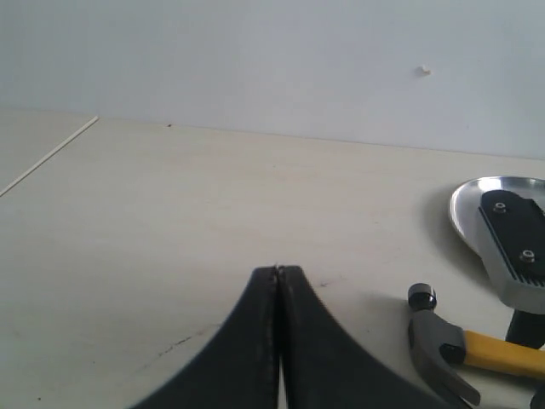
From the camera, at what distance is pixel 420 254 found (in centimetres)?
44.5

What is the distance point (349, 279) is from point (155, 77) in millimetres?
449

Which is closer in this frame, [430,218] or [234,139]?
[430,218]

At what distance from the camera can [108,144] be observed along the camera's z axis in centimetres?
63.0

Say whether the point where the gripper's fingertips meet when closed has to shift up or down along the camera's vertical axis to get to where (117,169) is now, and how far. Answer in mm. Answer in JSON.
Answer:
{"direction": "up", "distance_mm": 53}

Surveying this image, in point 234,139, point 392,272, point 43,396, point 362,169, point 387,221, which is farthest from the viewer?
point 234,139

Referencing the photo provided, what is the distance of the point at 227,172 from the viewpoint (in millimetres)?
576

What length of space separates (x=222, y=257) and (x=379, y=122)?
0.37 m

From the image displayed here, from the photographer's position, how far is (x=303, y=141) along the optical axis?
67.9cm

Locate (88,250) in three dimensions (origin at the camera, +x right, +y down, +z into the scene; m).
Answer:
(-0.181, 0.065, 0.420)

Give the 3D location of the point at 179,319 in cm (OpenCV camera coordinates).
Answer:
(-7.6, 11.2, 35.1)

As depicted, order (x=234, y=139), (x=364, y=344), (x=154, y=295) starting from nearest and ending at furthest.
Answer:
(x=364, y=344) < (x=154, y=295) < (x=234, y=139)

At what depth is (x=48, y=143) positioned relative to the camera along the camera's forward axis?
2.036 ft

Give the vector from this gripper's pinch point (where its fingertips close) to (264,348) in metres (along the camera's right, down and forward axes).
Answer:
(-0.003, -0.003, -0.044)

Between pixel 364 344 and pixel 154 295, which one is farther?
pixel 154 295

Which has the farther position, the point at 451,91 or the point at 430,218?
the point at 451,91

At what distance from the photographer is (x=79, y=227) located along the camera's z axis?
451 millimetres

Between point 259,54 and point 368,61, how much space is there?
0.527ft

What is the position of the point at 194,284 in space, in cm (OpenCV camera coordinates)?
(-7.1, 9.1, 38.8)

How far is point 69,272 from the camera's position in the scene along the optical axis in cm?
39.4

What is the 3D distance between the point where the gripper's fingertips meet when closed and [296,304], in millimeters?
28

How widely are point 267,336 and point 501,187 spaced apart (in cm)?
56.5

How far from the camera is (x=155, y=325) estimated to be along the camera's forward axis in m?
0.35

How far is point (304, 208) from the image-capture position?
1.669 ft

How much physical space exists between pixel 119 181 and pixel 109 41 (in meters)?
0.24

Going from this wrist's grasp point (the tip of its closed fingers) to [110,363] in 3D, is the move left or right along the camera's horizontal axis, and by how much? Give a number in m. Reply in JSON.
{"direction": "left", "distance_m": 0.121}

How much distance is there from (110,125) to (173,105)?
10.8 centimetres
